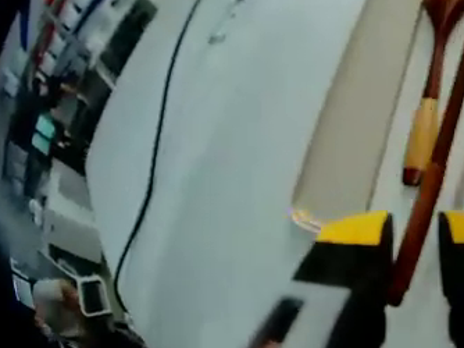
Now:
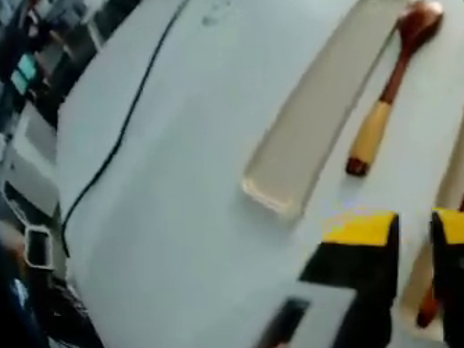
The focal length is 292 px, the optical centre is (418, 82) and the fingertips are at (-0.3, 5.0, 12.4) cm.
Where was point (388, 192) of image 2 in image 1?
[453, 199]
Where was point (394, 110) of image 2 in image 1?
[441, 105]
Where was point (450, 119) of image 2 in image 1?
out of view
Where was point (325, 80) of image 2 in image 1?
[357, 82]
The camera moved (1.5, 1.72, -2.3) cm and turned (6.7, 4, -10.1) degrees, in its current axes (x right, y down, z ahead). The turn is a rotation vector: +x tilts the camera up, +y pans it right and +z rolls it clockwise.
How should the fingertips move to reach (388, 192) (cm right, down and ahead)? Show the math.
Same point in image 1: (453, 199)
Lens distortion: small
Corrected for the turn = (453, 199) rotated by (-6.7, -4, 10.1) degrees = (409, 243)
Shift in y = 243 - 192 = 51 px
Pixels from centre = 243 - 82 = 161 px
Depth = (focal length · move down - pixels from centre · move ahead) / shift = (292 · 1.72 - 161 · (-2.3)) / 51 = (502.24 - (-370.3)) / 51 = 872.54 / 51 = 17.1 cm
Right of the camera ≈ -1.9 cm
Down from the camera ≈ 6.8 cm
From the fingertips = (right, down, depth) - fingertips = (-1.9, 6.8, 17.1) - (-0.3, 5.0, 12.4) = (-1.6, 1.8, 4.7) cm
Between the fingers? no
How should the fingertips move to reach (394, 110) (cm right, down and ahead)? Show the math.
Same point in image 1: (441, 105)
Lens distortion: small
Corrected for the turn = (441, 105) rotated by (-6.7, -4, 10.1) degrees = (413, 142)
Shift in y = 142 - 110 = 32 px
Pixels from centre = 142 - 82 = 60 px
Depth = (focal length · move down - pixels from centre · move ahead) / shift = (292 · 1.72 - 60 · (-2.3)) / 32 = (502.24 - (-138)) / 32 = 640.24 / 32 = 20.0 cm
Right of the camera = (x - centre x) · depth / focal length = (394 - 418) · 20.0 / 292 = -1.6 cm
Down from the camera = (y - centre y) · depth / focal length = (110 - 82) · 20.0 / 292 = 1.9 cm
From the fingertips = (right, down, depth) - fingertips = (-1.6, 1.9, 20.0) - (-0.3, 5.0, 12.4) = (-1.3, -3.1, 7.6) cm
Between the fingers? no
